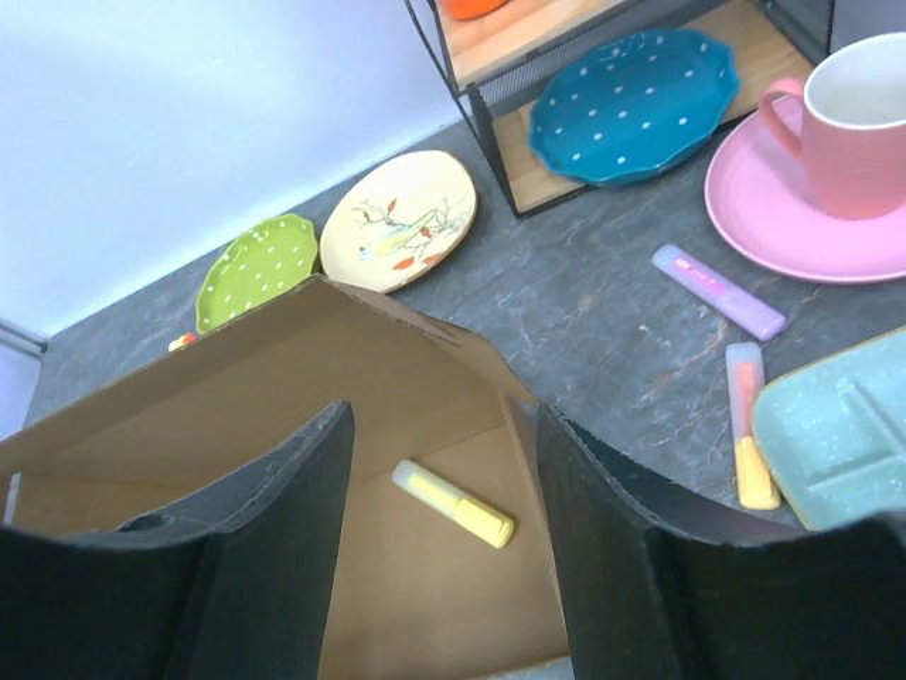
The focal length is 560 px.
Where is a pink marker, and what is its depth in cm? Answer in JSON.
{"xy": [725, 296], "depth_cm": 41.9}
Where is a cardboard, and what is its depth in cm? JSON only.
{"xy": [429, 605], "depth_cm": 42.0}
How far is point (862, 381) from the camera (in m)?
0.352
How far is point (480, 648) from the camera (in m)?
0.390
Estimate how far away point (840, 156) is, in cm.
36.6
